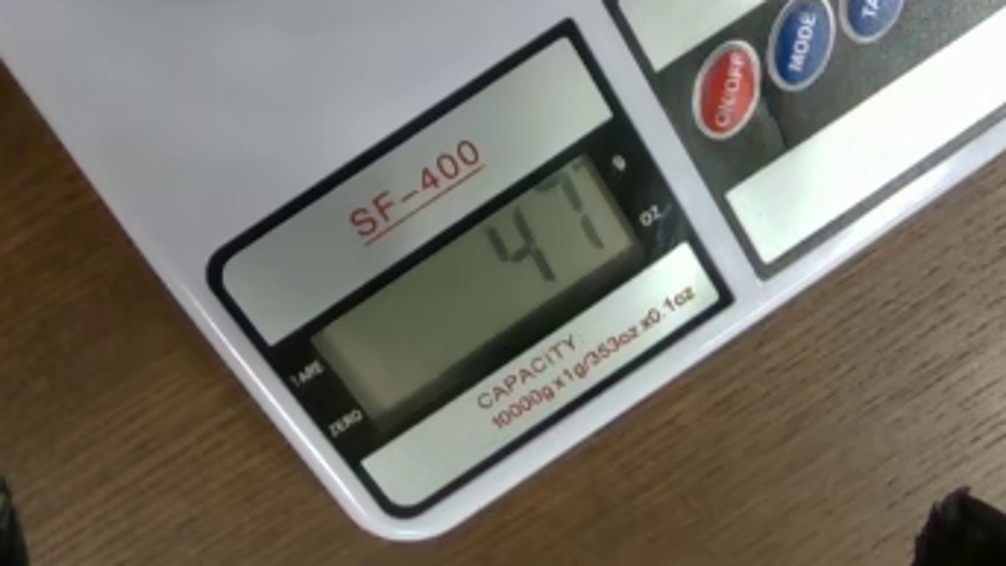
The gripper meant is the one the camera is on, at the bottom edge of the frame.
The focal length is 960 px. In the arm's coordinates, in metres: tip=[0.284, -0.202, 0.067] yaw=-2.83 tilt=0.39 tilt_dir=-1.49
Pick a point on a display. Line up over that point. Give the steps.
Display: pixel (546, 244)
Spot straight below the gripper: (445, 384)
Error right in the picture ≈ 0.016 m
Error up in the picture ≈ 0.023 m
Picture right, in the arm's axes = (cos(yaw), sin(yaw)) = (cos(-2.83), sin(-2.83)) = (-0.952, -0.307)
Picture up, in the arm's axes = (-sin(yaw), cos(yaw)) = (0.307, -0.952)
Move = error right × picture right + error up × picture up = 0.016 × (-0.952, -0.307) + 0.023 × (0.307, -0.952) = (-0.008, -0.027) m
Goal = tip + move = (0.284, -0.202) + (-0.008, -0.027) = (0.276, -0.229) m
Length of the move = √((-0.008)² + (-0.027)²) = 0.028 m
Lined up to begin with (within 0.02 m)? 0.028 ≥ 0.02, so no
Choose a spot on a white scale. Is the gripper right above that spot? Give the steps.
White scale: pixel (505, 42)
Spot straight below the gripper: (445, 384)
Error right in the picture ≈ 0.008 m
Error up in the picture ≈ 0.055 m
Picture right, in the arm's axes = (cos(yaw), sin(yaw)) = (cos(-2.83), sin(-2.83)) = (-0.952, -0.307)
Picture up, in the arm's axes = (-sin(yaw), cos(yaw)) = (0.307, -0.952)
Move = error right × picture right + error up × picture up = 0.008 × (-0.952, -0.307) + 0.055 × (0.307, -0.952) = (0.009, -0.055) m
Goal = tip + move = (0.284, -0.202) + (0.009, -0.055) = (0.293, -0.257) m
Length of the move = √(0.009² + (-0.055)²) = 0.056 m
Lined up (within 0.02 m)? 0.056 ≥ 0.02, so no
